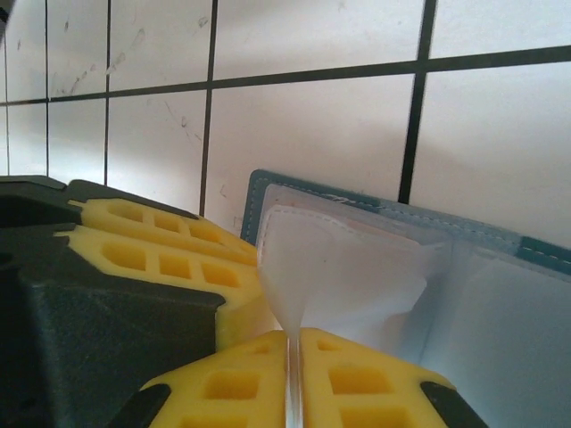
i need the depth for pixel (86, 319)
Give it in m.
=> I'd say 0.064 meters.
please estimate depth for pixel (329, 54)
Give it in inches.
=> Its depth is about 5.1 inches.
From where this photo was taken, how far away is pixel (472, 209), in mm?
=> 104 millimeters.
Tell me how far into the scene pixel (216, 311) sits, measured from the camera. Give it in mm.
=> Approximately 75 millimeters.
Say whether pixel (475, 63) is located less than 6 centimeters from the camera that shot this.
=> no
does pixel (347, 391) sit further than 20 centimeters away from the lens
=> no
